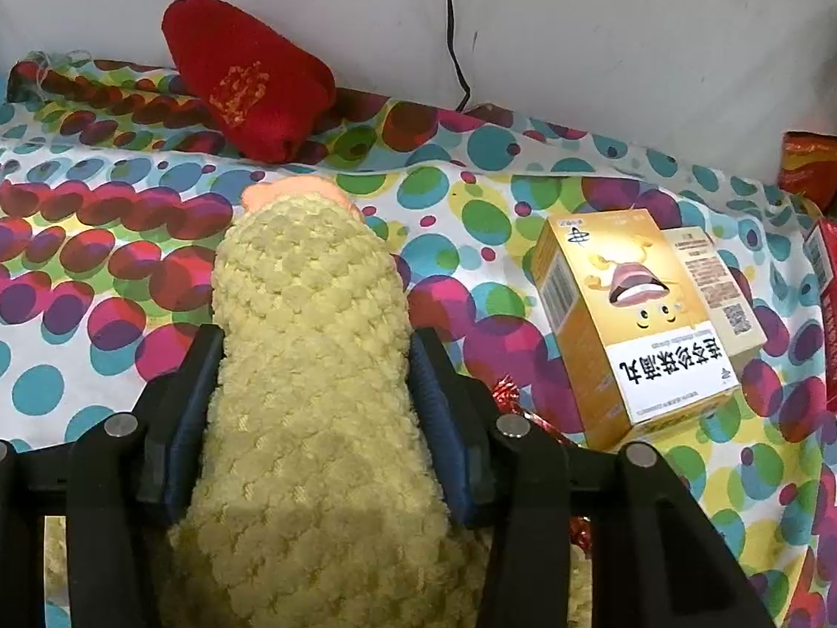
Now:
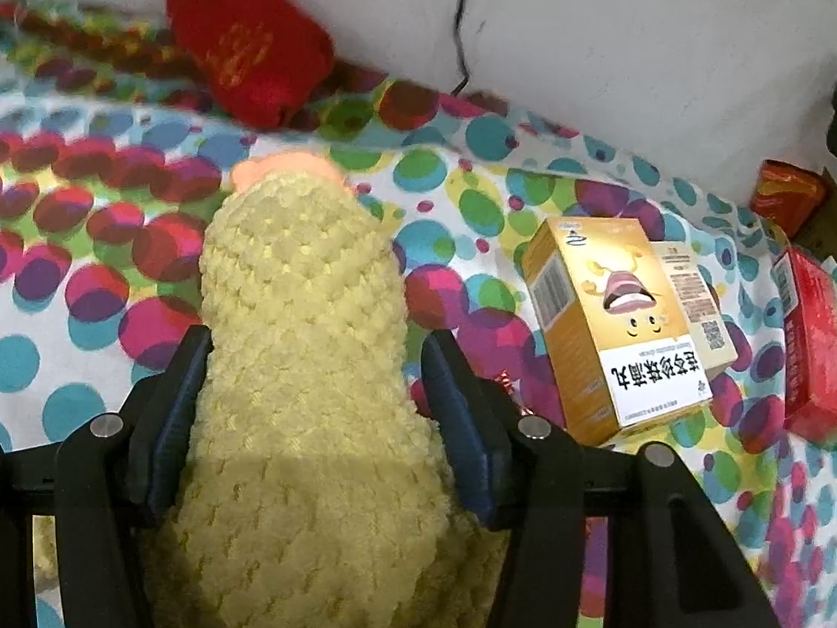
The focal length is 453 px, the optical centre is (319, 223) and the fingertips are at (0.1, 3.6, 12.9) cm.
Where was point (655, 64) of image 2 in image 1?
[653, 51]
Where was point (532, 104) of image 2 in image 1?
[537, 111]
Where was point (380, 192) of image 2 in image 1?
[385, 212]
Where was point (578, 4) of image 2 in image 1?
[565, 2]
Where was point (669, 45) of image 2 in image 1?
[665, 28]
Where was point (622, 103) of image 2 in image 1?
[628, 95]
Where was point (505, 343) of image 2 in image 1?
[515, 348]
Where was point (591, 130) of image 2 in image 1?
[600, 129]
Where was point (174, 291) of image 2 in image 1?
[187, 319]
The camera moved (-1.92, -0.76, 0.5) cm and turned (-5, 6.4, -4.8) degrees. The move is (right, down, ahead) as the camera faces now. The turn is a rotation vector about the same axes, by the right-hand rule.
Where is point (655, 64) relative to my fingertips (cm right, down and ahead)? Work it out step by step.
Match in image 1: (653, 51)
Lens distortion: significant, but it mostly cancels in the depth
With the camera's turn undone = (653, 51) rotated by (5, -6.4, 4.8) degrees = (604, 45)
Shift in x = 604 - 655 = -51 px
Pixels from centre = 604 - 319 = 285 px
Depth = (focal length * move right - pixels from centre * move ahead) / shift = (453 * (-1.92) - 285 * 0.5) / (-51) = (-869.76 - 142.5) / (-51) = -1012.26 / (-51) = 19.8 cm
Right of the camera: about 19.6 cm
Down from the camera: about -9.3 cm
From the fingertips = (right, down, depth) - fingertips = (19.6, -9.3, 19.8) - (0.1, 3.6, 12.9) = (19.5, -12.9, 6.9) cm
If I closed now, would that point be between the fingertips? no
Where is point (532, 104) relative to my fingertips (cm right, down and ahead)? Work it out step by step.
Match in image 1: (537, 111)
Lens distortion: significant, but it mostly cancels in the depth
With the camera's turn undone = (537, 111) rotated by (5, -6.4, 4.8) degrees = (492, 91)
Shift in x = 492 - 532 = -40 px
Pixels from centre = 492 - 319 = 173 px
Depth = (focal length * move right - pixels from centre * move ahead) / shift = (453 * (-1.92) - 173 * 0.5) / (-40) = (-869.76 - 86.5) / (-40) = -956.26 / (-40) = 23.9 cm
Right of the camera: about 12.5 cm
Down from the camera: about -7.0 cm
From the fingertips = (right, down, depth) - fingertips = (12.5, -7.0, 23.9) - (0.1, 3.6, 12.9) = (12.4, -10.6, 11.0) cm
If I closed now, would that point be between the fingertips? no
